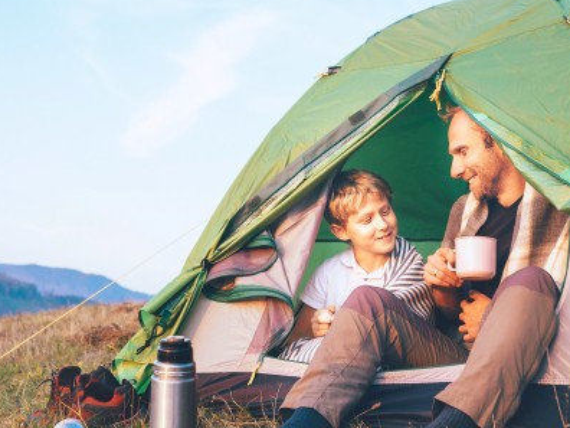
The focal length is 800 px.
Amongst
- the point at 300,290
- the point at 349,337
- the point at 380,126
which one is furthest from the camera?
the point at 300,290

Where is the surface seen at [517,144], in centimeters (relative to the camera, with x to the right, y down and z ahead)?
(94, -28, 326)

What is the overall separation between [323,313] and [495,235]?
0.87 metres

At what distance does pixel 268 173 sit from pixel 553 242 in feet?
4.26

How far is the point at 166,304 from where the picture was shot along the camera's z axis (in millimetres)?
3595

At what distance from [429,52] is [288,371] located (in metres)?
1.67

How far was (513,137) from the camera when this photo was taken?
3282mm

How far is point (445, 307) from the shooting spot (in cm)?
356

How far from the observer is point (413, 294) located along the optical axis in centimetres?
355

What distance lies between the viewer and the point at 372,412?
124 inches

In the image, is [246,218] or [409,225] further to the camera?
[409,225]

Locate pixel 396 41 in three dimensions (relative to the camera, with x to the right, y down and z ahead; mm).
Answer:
(576, -893, 4163)

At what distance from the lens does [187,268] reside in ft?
12.2

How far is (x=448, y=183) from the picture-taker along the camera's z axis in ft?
17.2

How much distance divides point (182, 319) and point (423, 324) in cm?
109

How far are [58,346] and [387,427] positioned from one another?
3.40m

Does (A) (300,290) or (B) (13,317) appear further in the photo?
(B) (13,317)

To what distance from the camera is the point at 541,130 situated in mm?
3330

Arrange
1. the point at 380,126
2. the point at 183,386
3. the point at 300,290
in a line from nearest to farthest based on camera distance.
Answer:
1. the point at 183,386
2. the point at 380,126
3. the point at 300,290

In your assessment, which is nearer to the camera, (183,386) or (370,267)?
(183,386)

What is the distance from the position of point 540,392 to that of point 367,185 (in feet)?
4.11

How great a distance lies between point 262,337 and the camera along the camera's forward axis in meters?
3.58

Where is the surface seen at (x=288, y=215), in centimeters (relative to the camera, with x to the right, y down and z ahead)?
(2, 1, 374)
